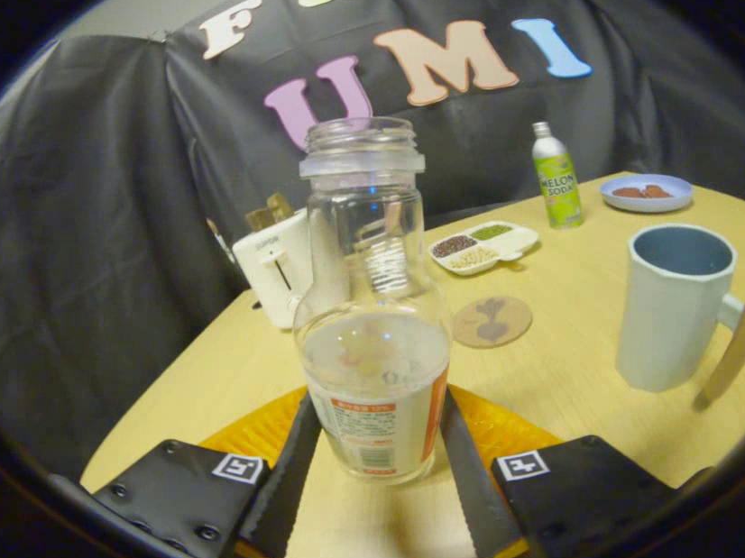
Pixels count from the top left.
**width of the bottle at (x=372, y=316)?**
about 5.1 cm

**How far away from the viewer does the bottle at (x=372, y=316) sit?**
about 9.4 cm

